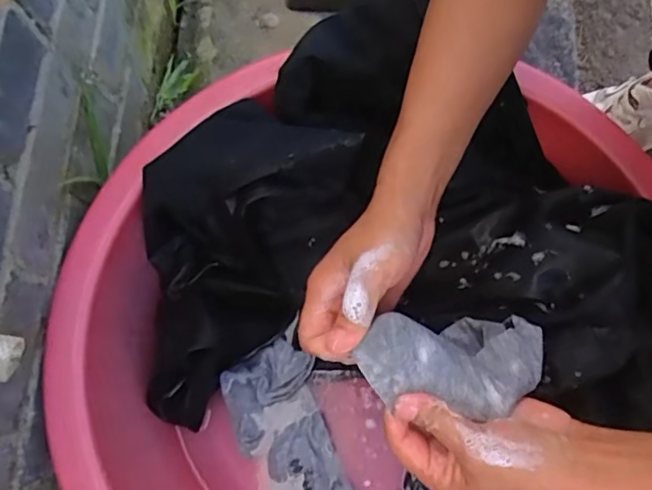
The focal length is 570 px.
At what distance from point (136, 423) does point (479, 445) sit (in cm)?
31.8

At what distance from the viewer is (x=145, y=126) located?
64.9 cm

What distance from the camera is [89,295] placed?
0.497 m

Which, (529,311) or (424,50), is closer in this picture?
(424,50)

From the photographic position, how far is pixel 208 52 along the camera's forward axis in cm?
72.3

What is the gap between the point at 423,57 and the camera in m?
0.389

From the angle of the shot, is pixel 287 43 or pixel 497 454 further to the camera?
pixel 287 43

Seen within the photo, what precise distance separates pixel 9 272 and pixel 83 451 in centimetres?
14.4

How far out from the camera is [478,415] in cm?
34.9

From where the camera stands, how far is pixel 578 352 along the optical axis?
40.8cm

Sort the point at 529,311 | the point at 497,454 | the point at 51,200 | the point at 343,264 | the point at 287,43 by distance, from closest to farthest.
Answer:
1. the point at 497,454
2. the point at 343,264
3. the point at 529,311
4. the point at 51,200
5. the point at 287,43

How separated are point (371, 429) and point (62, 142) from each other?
0.373 m

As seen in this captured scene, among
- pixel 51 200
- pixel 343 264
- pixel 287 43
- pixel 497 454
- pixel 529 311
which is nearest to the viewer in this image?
pixel 497 454

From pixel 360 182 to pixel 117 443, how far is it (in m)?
0.287

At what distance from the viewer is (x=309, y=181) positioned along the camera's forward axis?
1.488ft

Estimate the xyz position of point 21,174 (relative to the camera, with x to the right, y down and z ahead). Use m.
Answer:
(-0.225, -0.053, 0.453)

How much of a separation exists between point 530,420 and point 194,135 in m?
0.343

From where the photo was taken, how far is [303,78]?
505 mm

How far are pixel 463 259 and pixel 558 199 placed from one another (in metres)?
0.091

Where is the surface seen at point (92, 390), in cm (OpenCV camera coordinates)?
(-18.6, 11.7, 48.3)

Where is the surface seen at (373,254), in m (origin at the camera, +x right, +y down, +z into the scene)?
(0.030, 0.006, 0.354)

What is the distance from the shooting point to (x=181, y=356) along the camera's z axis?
19.43 inches

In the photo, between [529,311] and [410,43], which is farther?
[410,43]
